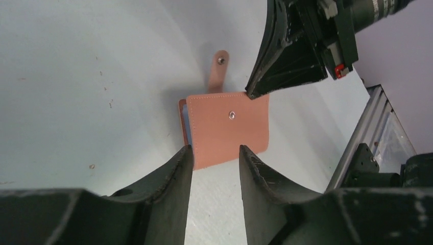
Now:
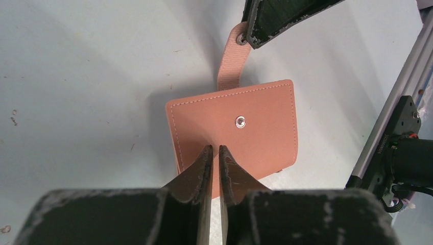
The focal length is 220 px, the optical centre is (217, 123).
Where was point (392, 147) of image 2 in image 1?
[355, 179]
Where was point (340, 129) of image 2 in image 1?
[310, 158]
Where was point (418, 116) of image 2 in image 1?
[374, 160]
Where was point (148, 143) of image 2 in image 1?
[177, 136]
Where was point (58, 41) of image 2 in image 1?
[140, 70]
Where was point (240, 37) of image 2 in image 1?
moved
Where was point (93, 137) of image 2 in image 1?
[147, 125]
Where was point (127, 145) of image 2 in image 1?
[165, 134]
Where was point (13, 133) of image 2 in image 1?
[109, 113]
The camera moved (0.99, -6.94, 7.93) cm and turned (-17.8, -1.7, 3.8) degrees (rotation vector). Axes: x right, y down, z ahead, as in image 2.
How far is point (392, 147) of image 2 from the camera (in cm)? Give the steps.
Match in image 1: (355, 179)
Lens distortion: small
With the camera's turn undone = (355, 179) rotated by (17.8, 1.7, -3.8) degrees = (362, 101)
Parallax in y = 101 − 147 = -46 px
Pixels from centre = 101 − 123 = -22 px
Depth = (focal length × move down − pixels from centre × move ahead) ÷ parallax = (220 × (-6.94) − (-22) × 7.93) ÷ (-46) = (-1526.8 − (-174.46)) ÷ (-46) = -1352.34 ÷ (-46) = 29.4 cm
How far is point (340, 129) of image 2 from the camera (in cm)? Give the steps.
Match in image 1: (310, 158)
Lens distortion: small
With the camera's turn undone = (310, 158) rotated by (17.8, 1.7, -3.8) degrees = (318, 83)
Parallax in y = 83 − 129 = -46 px
Pixels from centre = 83 − 123 = -40 px
Depth = (focal length × move down − pixels from centre × move ahead) ÷ parallax = (220 × (-6.94) − (-40) × 7.93) ÷ (-46) = (-1526.8 − (-317.2)) ÷ (-46) = -1209.6 ÷ (-46) = 26.3 cm
